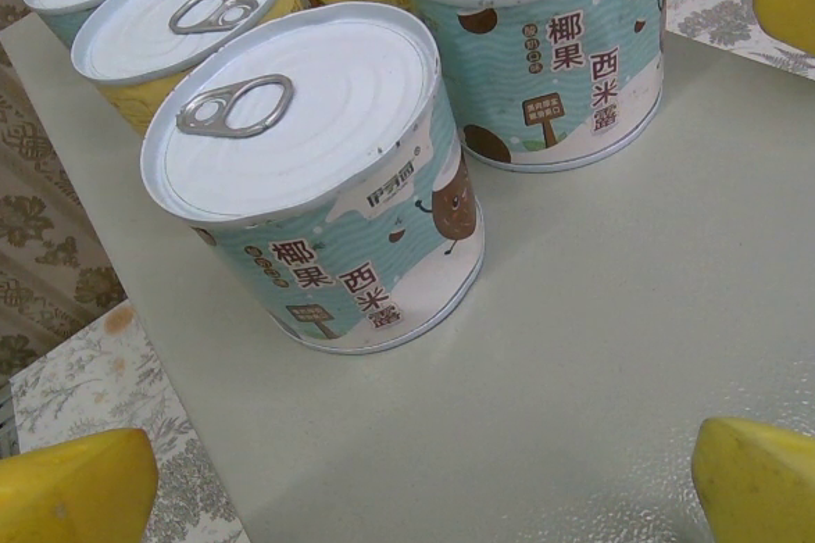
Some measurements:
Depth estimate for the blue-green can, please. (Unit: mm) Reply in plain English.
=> Depth: 111 mm.
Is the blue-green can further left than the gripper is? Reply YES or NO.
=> YES
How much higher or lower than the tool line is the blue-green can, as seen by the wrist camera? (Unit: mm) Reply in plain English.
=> I'd say 38 mm up.
